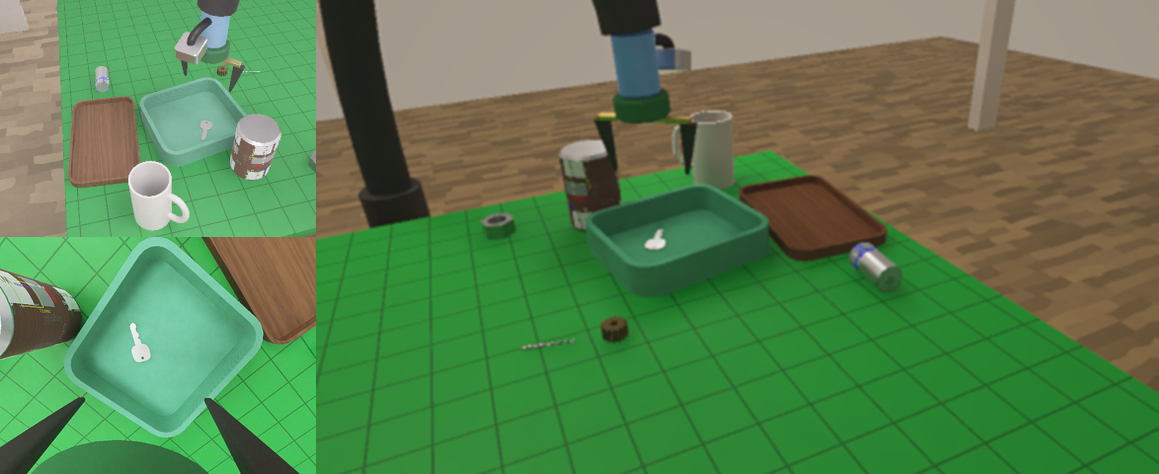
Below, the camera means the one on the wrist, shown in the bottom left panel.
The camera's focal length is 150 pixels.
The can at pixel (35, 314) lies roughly 112 mm from the fingertips.
